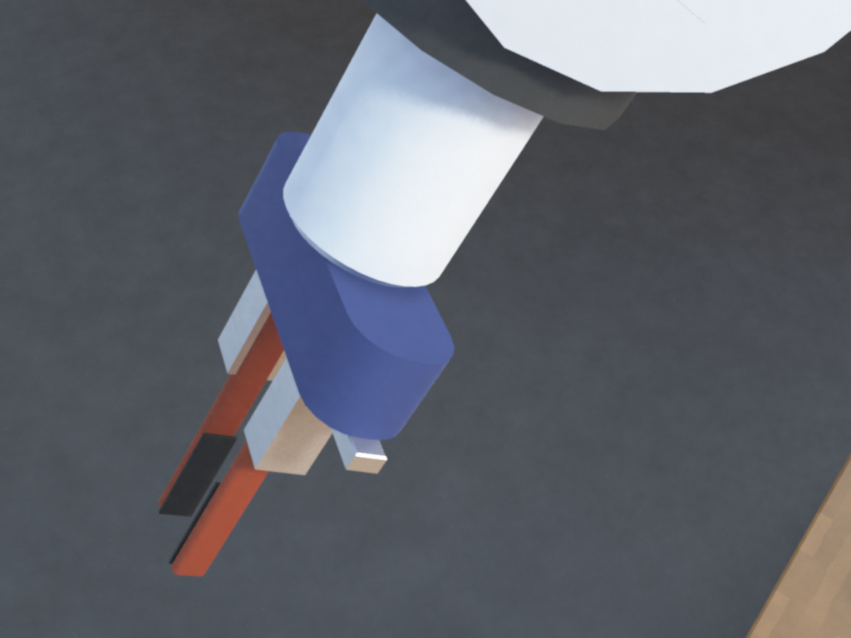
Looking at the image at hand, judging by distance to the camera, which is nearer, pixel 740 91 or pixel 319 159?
pixel 319 159

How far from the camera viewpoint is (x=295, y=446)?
0.298 meters

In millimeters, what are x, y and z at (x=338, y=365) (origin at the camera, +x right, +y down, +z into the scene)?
(-20, 11, 260)

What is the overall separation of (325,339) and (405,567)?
1.294m

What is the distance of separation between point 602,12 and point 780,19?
3.4 centimetres

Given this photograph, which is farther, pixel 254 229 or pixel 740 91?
pixel 740 91

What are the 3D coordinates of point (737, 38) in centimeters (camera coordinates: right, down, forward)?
(6.1, -5.4, 21.6)

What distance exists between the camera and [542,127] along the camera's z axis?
2237mm

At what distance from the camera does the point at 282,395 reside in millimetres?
293

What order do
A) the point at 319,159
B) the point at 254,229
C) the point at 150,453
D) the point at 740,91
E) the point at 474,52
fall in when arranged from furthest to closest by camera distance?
the point at 740,91 > the point at 150,453 > the point at 254,229 > the point at 319,159 > the point at 474,52

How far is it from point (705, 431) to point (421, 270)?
4.885 feet

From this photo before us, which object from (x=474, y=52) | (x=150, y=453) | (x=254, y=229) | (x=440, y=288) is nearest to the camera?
(x=474, y=52)

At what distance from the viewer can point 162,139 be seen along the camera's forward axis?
2191 millimetres

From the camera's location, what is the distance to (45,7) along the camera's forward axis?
2.541 m

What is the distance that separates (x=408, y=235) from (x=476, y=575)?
129.8cm

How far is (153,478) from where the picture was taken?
1.614 m

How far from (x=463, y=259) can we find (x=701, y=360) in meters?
0.448

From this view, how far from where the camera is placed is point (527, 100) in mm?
231

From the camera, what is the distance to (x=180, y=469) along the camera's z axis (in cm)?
34.6

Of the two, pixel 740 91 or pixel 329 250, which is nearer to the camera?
pixel 329 250

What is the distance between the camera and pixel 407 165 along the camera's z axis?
25.4 centimetres

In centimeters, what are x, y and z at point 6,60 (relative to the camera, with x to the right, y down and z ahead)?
(-90.0, -55.6, 238.4)

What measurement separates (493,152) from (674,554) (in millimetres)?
1369
